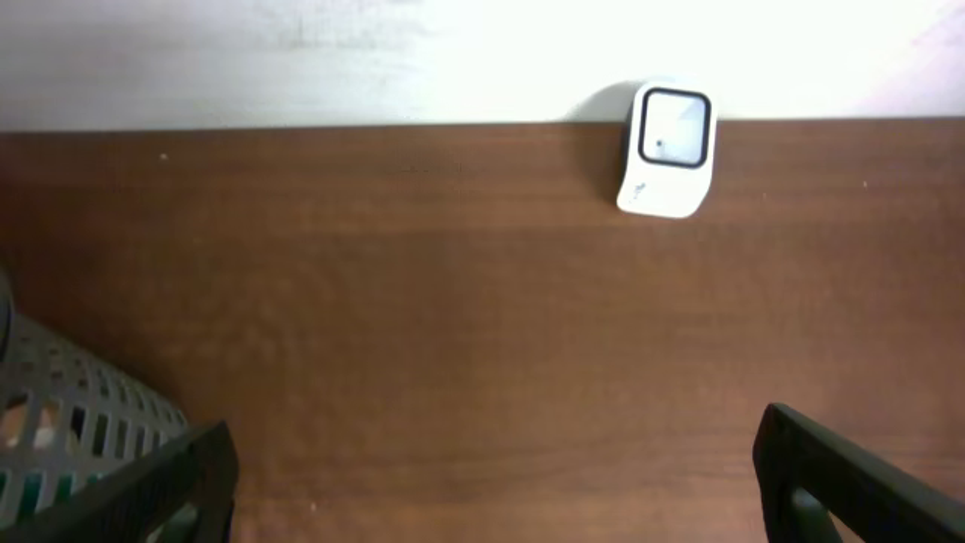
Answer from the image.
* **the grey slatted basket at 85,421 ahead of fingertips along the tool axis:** 0.146 m
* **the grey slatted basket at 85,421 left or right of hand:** left
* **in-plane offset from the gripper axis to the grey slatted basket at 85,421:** left: 0.234 m / down: 0.132 m
